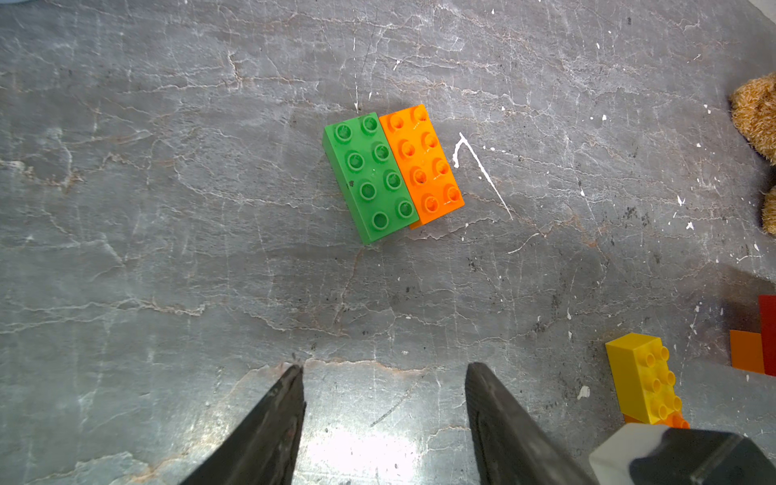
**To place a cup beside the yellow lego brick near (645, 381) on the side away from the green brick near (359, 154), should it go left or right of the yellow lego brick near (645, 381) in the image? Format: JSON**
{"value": "right"}

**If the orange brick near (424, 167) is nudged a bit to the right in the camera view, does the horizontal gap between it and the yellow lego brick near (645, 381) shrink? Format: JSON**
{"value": "yes"}

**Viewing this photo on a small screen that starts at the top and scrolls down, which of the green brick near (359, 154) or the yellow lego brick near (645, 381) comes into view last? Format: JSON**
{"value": "the yellow lego brick"}

